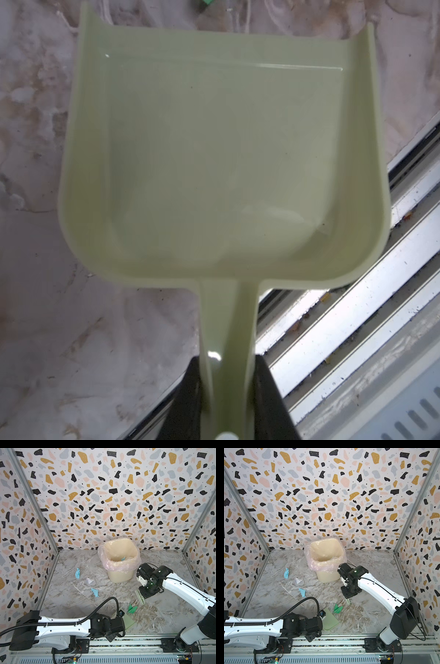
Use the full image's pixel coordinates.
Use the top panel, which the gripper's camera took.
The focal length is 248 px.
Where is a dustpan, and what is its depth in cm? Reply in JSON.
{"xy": [221, 153], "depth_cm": 11.3}
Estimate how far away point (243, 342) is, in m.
0.08
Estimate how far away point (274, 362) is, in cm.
15.4
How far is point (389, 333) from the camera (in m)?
0.15
